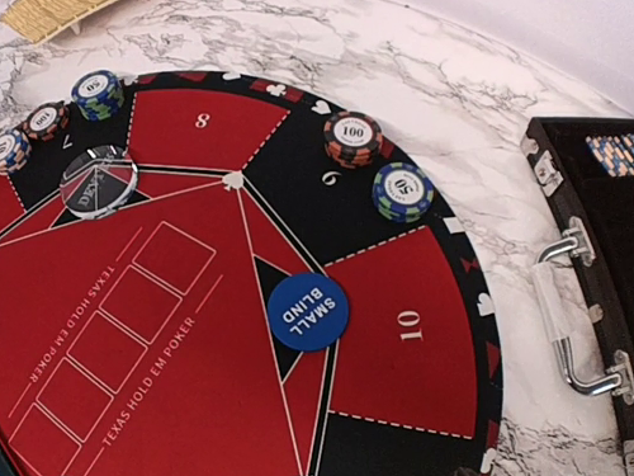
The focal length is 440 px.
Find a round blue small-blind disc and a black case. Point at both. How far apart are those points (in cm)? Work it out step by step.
Round blue small-blind disc: at (308, 306), depth ≈ 25.8 cm
Black case: at (627, 213), depth ≈ 24.8 cm
Difference across the image ≈ 25.8 cm
Depth difference = 25.8 − 24.8 = 1.0 cm
Distance = √(difference across the image² + depth difference²) = √(25.8² + 1.0²) = 25.8 cm
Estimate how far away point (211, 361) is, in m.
0.254
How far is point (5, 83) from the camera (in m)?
0.379
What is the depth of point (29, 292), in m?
0.281
